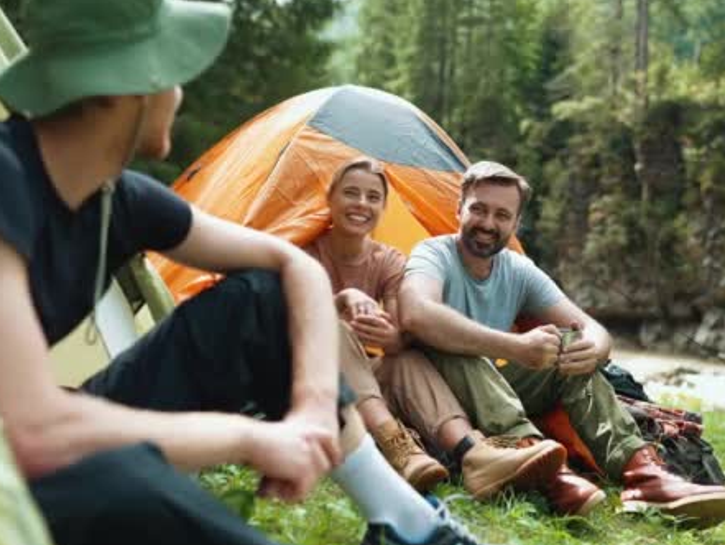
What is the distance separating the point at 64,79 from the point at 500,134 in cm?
2609

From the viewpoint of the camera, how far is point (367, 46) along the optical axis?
3104 centimetres

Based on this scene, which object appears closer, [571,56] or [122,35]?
[122,35]

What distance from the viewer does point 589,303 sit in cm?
2270

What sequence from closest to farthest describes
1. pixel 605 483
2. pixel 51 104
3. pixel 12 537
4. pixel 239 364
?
pixel 12 537 → pixel 51 104 → pixel 239 364 → pixel 605 483

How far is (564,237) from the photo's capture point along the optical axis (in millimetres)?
23771

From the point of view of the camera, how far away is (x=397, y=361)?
3221 millimetres

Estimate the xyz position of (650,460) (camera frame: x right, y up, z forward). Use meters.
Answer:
(1.00, -0.65, 3.33)

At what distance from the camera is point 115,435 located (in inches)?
53.3

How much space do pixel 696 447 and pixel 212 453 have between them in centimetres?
279

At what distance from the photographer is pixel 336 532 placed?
2.40 metres

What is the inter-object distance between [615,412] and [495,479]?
735 millimetres

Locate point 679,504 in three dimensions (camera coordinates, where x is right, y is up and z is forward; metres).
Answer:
(1.02, -0.74, 3.07)

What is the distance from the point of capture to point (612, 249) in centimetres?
2267

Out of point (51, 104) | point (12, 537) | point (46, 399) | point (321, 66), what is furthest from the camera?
point (321, 66)

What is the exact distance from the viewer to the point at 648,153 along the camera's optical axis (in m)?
22.8

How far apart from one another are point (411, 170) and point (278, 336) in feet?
10.7

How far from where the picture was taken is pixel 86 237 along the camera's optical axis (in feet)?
5.72

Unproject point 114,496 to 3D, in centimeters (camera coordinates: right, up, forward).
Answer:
(-32, -29, 124)

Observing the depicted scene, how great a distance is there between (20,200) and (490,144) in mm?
26302

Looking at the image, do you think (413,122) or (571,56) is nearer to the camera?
(413,122)

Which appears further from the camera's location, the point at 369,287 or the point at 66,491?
the point at 369,287

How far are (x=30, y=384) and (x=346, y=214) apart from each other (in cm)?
255
